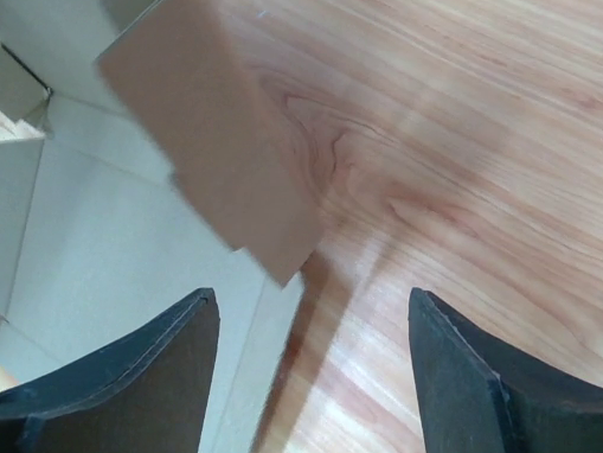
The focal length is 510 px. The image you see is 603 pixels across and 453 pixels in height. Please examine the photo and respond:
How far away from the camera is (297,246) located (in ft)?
0.750

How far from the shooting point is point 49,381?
8.2 centimetres

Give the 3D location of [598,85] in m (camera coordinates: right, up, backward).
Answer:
(0.130, 0.061, -0.219)

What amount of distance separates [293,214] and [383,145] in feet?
0.232

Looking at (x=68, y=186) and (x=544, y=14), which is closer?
(x=544, y=14)

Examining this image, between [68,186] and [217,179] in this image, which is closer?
[217,179]

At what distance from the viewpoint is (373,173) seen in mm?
257

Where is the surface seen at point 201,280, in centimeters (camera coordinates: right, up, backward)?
(-5.4, -2.9, -27.7)

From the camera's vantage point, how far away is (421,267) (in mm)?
241

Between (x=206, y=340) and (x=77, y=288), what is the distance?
0.720 feet

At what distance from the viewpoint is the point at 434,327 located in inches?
4.37

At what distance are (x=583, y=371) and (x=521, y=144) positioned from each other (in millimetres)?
102

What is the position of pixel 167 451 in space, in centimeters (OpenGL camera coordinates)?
(-2.6, -4.4, -9.9)

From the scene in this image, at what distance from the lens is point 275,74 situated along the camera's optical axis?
0.290 m

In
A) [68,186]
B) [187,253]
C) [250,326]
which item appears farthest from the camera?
[68,186]

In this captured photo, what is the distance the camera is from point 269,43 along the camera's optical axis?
0.295 meters

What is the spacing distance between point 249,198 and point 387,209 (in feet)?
0.280

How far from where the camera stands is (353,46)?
27.2 centimetres

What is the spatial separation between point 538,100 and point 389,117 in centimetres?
6.9

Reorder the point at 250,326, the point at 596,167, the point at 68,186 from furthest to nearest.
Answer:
1. the point at 68,186
2. the point at 250,326
3. the point at 596,167

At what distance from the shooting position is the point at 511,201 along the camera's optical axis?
22.8cm

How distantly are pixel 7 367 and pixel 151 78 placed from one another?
0.946 ft
